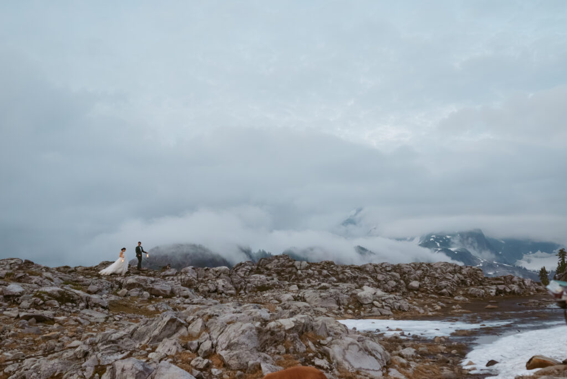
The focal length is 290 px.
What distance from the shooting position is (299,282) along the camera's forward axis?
36.9 m

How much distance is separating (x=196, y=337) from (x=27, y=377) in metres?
5.42

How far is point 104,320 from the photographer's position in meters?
17.1

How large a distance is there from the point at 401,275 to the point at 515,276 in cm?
1981

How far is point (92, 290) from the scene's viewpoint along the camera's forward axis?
22266 millimetres

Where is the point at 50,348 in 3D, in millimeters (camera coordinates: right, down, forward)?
(-9409, 6411, 11703)

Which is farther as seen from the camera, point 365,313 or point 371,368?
point 365,313

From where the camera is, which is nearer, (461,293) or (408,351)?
(408,351)

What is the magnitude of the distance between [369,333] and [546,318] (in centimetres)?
1619

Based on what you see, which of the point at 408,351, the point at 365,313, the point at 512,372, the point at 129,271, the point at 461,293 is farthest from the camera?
the point at 461,293

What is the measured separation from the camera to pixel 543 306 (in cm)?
3000

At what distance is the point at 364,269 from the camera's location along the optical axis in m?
43.2

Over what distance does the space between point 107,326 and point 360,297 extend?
2217 cm

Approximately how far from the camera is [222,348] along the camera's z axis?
37.1ft

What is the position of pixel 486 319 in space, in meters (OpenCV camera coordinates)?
(16.61, 10.60, 23.64)

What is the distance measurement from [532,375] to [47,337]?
19.4 meters

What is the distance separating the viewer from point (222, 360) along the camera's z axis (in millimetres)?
10734

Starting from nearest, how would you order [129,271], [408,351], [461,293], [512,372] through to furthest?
[512,372], [408,351], [129,271], [461,293]

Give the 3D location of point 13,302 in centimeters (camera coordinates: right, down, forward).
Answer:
(-1582, 659, 1694)

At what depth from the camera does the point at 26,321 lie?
563 inches

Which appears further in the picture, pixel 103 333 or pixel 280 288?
pixel 280 288

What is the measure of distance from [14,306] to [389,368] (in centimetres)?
2025

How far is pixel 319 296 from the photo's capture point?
29062 mm
